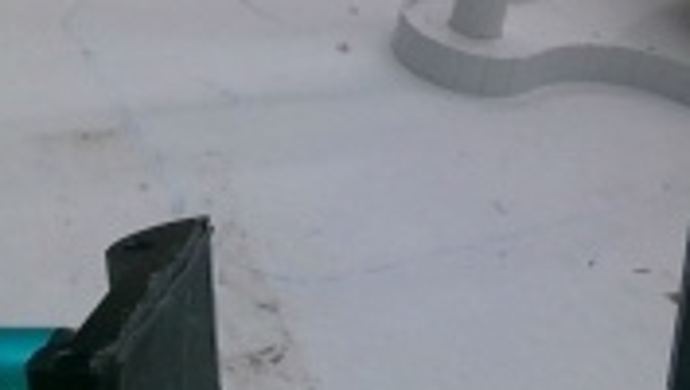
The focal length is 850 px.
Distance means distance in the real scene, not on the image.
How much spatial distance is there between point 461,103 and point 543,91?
0.037 m

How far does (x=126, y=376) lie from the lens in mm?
77

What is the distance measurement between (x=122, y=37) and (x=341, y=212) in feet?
0.386

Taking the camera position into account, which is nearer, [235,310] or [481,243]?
[235,310]

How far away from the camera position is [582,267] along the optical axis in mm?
242

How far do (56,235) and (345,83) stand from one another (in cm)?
12.3

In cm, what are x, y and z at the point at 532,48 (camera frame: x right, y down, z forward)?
(7.0, -5.4, 32.0)

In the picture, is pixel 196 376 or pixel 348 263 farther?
pixel 348 263

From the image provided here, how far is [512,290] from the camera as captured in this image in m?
0.229

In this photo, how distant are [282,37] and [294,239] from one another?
118mm

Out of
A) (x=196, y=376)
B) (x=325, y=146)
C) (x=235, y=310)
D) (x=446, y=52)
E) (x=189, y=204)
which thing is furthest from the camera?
(x=446, y=52)

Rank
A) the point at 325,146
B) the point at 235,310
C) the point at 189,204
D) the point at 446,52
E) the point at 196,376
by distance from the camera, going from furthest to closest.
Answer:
the point at 446,52, the point at 325,146, the point at 189,204, the point at 235,310, the point at 196,376

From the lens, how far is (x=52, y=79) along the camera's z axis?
0.926 ft

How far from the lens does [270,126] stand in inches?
10.94

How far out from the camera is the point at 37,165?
24.5cm

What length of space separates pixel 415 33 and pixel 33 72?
0.437 feet

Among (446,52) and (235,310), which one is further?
(446,52)

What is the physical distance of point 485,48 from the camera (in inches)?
12.36

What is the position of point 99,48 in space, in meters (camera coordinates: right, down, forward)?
(-0.085, -0.050, 0.302)

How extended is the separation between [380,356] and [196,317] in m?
0.110

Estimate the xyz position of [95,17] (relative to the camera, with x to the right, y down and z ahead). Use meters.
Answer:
(-0.091, -0.064, 0.320)

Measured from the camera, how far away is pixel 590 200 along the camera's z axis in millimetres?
269

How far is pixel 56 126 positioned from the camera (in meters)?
0.262
